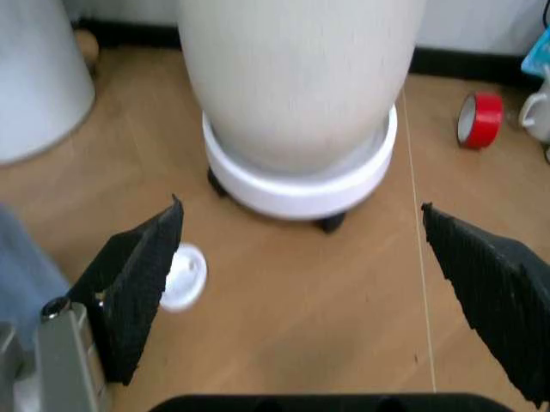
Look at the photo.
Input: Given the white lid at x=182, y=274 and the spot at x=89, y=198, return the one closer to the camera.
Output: The white lid at x=182, y=274 is closer.
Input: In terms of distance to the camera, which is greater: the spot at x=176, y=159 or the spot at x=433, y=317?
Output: The spot at x=176, y=159 is further away.
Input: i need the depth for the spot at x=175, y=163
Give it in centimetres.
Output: 66.1cm, roughly.
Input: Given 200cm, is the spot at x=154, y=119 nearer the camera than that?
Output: Yes
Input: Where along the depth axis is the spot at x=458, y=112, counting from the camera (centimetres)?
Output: I'd say 72.3cm.
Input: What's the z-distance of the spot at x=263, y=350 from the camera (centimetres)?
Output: 43.1cm or so.
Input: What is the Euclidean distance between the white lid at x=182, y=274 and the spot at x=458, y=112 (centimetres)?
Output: About 74.3cm apart.
